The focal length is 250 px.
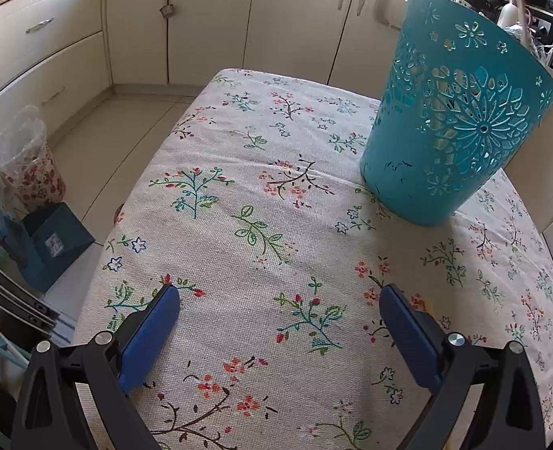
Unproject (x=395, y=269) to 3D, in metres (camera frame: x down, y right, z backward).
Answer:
(0.030, 0.080, -0.152)

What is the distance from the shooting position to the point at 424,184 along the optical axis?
0.15 metres

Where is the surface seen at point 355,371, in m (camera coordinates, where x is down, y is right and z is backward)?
(0.077, 0.041, -0.108)

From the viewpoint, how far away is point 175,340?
103 mm

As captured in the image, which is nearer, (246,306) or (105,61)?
(246,306)

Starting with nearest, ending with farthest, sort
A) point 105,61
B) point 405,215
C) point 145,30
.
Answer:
point 405,215, point 145,30, point 105,61

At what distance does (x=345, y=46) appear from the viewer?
766 mm

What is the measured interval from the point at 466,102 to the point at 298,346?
16.1 cm

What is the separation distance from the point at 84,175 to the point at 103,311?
0.86 metres

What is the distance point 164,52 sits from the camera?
84.0 centimetres

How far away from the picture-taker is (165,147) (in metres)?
0.18

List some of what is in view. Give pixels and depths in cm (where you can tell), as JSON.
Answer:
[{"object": "blue box", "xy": [54, 245]}, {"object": "floral bag", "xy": [26, 172]}, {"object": "floral tablecloth", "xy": [280, 196], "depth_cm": 17.1}]

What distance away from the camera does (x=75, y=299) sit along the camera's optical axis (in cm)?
45.2

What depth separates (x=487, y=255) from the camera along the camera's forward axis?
0.18m

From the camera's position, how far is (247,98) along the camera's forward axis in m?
0.25

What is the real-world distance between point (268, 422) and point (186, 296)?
0.247 ft

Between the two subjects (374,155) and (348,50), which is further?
(348,50)

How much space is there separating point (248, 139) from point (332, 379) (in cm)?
18.7
